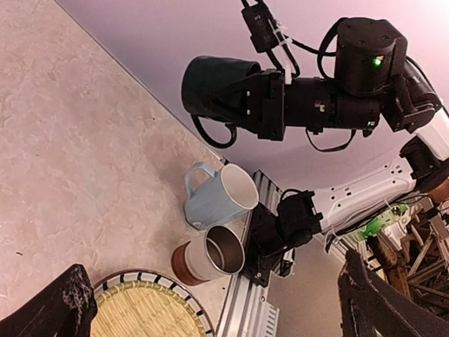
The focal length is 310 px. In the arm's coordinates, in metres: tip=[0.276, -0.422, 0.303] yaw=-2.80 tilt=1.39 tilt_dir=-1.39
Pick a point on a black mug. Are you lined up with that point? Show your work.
Black mug: at (214, 85)
Spot straight below the gripper: below the image
Gap right in the image ~ 0.057 m
Gap up in the image ~ 0.255 m
Image right, in the arm's axes = (cos(yaw), sin(yaw)) = (cos(-2.80), sin(-2.80)) = (-0.942, -0.335)
Image up, in the arm's axes = (-sin(yaw), cos(yaw)) = (0.335, -0.942)
Move = gap right * image right + gap up * image up = 0.057 * (-0.942, -0.335) + 0.255 * (0.335, -0.942) = (0.032, -0.259) m
Goal = tip + move = (0.276, -0.422) + (0.032, -0.259) = (0.308, -0.681) m
Length of the move = sqrt(0.032**2 + (-0.259)**2) = 0.261 m
Lined up (within 0.02 m)? 0.261 >= 0.02, so no
